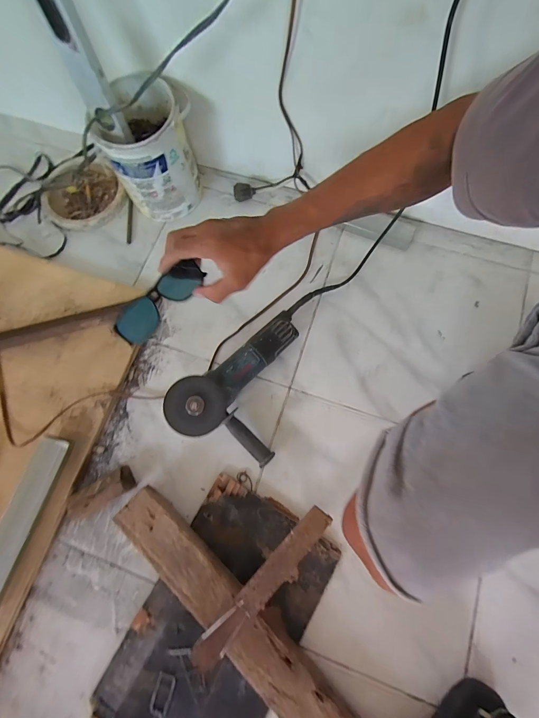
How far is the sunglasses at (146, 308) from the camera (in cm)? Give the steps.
Edges: (197, 261), (122, 338)
True span ≈ 13.8 cm
Span in the image = √((197 - 122)² + (338 - 261)²) = 107 px
Focal length ≈ 320 px
Distance = focal length × true span / span in the image = 320 × 13.8 / 107 = 41.3 cm
